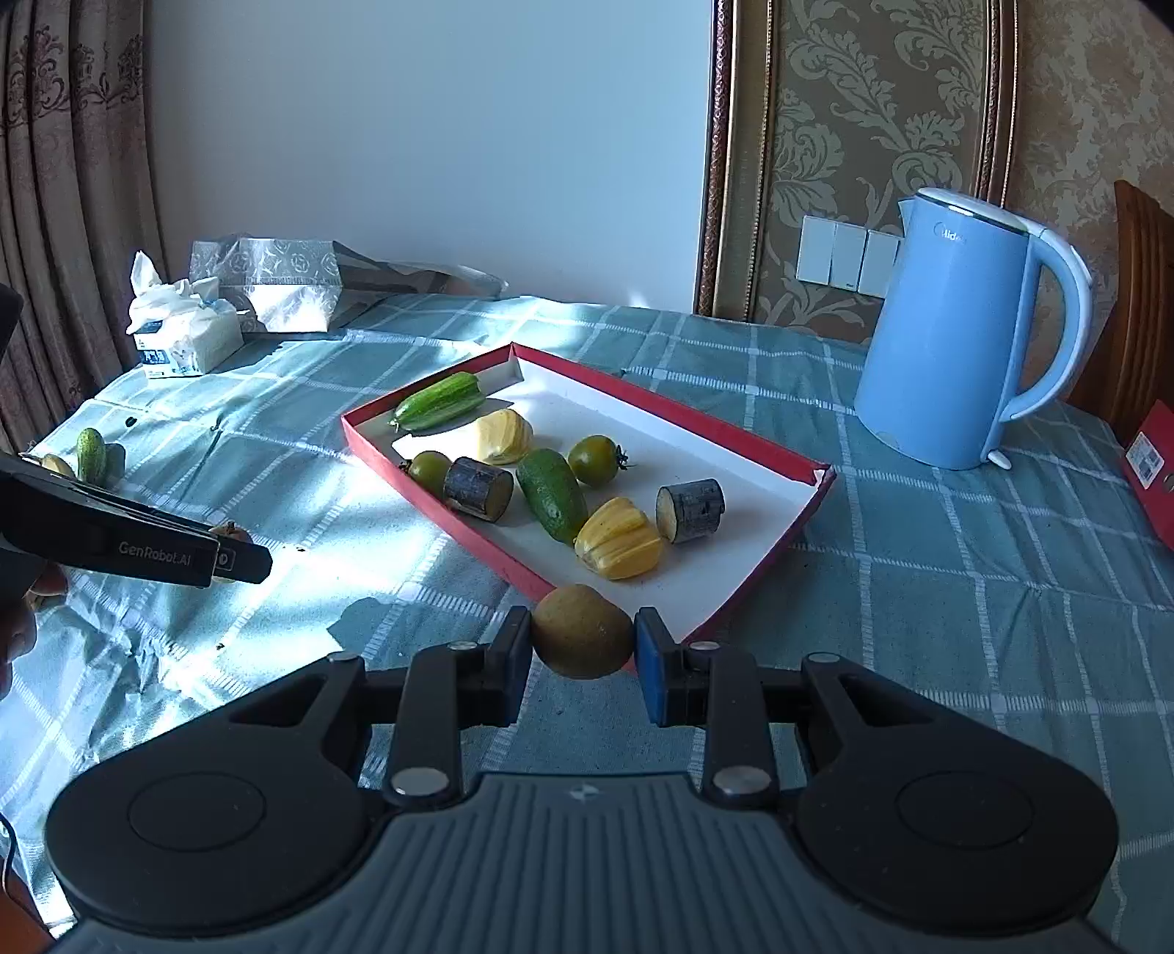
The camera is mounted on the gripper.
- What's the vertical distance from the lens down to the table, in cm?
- Approx. 24.1 centimetres
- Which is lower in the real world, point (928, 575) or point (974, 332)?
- Point (928, 575)
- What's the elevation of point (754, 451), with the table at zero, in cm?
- Approx. 2.6 centimetres
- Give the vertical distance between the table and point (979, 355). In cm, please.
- Approx. 10.5 centimetres
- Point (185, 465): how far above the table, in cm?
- Approx. 0.0 centimetres
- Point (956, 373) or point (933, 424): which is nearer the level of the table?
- Point (933, 424)
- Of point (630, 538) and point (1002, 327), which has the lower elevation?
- Point (630, 538)
